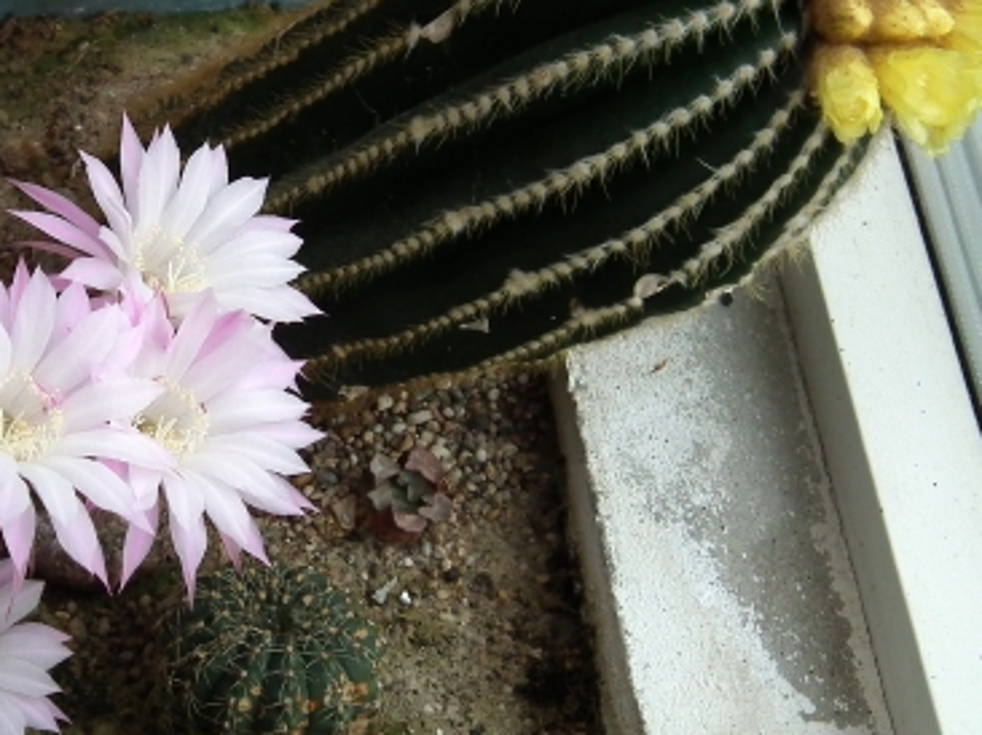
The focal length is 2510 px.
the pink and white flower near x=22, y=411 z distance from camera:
75.6cm
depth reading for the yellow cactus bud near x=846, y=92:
87.8cm
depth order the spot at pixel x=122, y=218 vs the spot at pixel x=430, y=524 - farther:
the spot at pixel x=430, y=524
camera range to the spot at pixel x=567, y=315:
96.1cm
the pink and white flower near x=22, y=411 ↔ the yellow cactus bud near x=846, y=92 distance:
32.5cm
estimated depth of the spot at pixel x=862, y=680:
106.4cm
